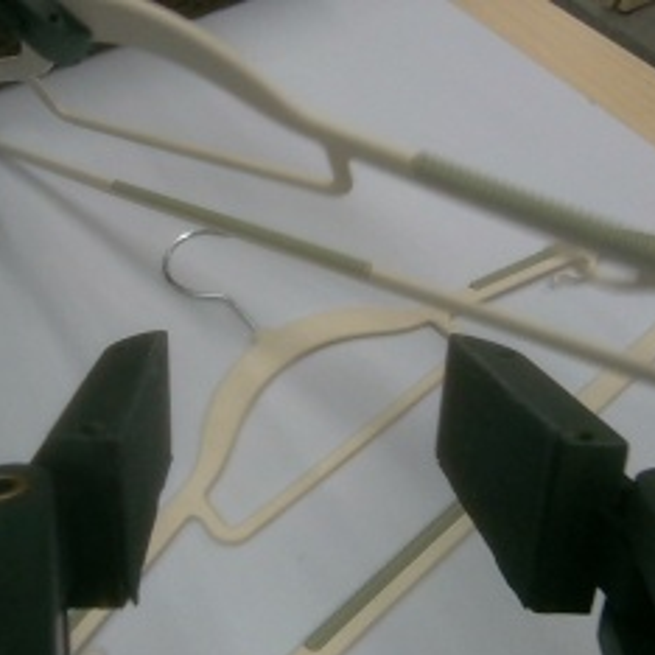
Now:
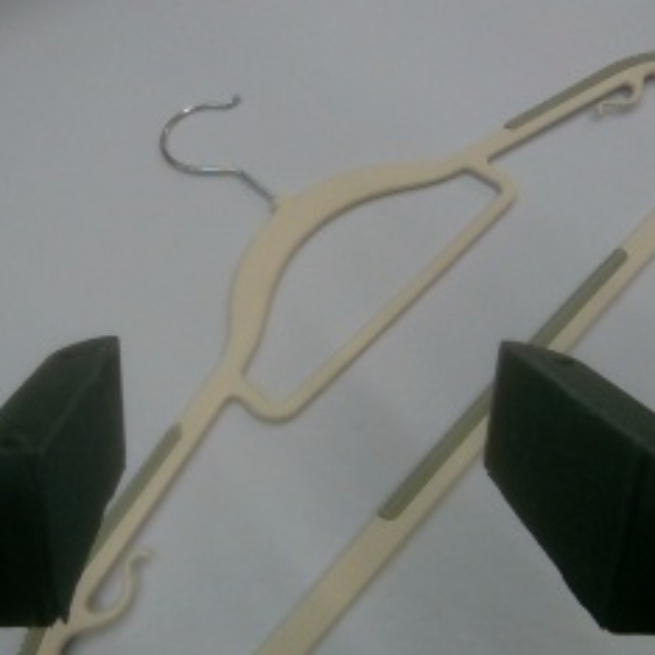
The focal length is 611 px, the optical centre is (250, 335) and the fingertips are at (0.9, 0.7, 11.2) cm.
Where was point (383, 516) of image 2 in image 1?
[308, 647]
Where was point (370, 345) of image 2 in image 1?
[321, 482]
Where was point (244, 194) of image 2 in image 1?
[231, 323]
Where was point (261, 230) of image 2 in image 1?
[241, 360]
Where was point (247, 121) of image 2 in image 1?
[240, 256]
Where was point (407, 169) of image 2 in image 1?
[378, 316]
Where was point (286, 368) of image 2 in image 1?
[245, 494]
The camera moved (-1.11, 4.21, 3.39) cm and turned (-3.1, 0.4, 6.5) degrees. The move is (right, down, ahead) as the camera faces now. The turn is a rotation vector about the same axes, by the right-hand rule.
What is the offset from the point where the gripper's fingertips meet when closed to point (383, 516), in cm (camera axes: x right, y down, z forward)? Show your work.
Match in image 1: (308, 647)
Lens distortion: small
With the camera's turn undone = (308, 647) rotated by (3.1, -0.4, -6.5) degrees = (334, 598)
Shift in y = 598 − 516 = 82 px
Pixels from centre = 598 − 335 = 263 px
Depth = (focal length × move down − pixels from centre × move ahead) / shift = (611 × 4.21 − 263 × 3.39) / 82 = (2572.31 − 891.57) / 82 = 1680.74 / 82 = 20.5 cm
Right of the camera = (x − centre x) × depth / focal length = (383 − 250) × 20.5 / 611 = 4.5 cm
Down from the camera = (y − centre y) × depth / focal length = (516 − 335) × 20.5 / 611 = 6.1 cm
Offset = (right, down, depth) − fingertips = (4.5, 6.1, 20.5) − (0.9, 0.7, 11.2) = (3.6, 5.4, 9.3) cm
Would the fingertips close on that exact spot? no
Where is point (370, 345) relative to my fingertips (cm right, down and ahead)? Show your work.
Match in image 1: (321, 482)
Lens distortion: small
With the camera's turn undone = (321, 482) rotated by (3.1, -0.4, -6.5) degrees = (330, 439)
Shift in y = 439 − 345 = 94 px
Pixels from centre = 439 − 335 = 104 px
Depth = (focal length × move down − pixels from centre × move ahead) / shift = (611 × 4.21 − 104 × 3.39) / 94 = (2572.31 − 352.56) / 94 = 2219.75 / 94 = 23.6 cm
Right of the camera = (x − centre x) × depth / focal length = (370 − 250) × 23.6 / 611 = 4.6 cm
Down from the camera = (y − centre y) × depth / focal length = (345 − 335) × 23.6 / 611 = 0.4 cm
Offset = (right, down, depth) − fingertips = (4.6, 0.4, 23.6) − (0.9, 0.7, 11.2) = (3.7, -0.3, 12.4) cm
Would the fingertips close on that exact spot? no
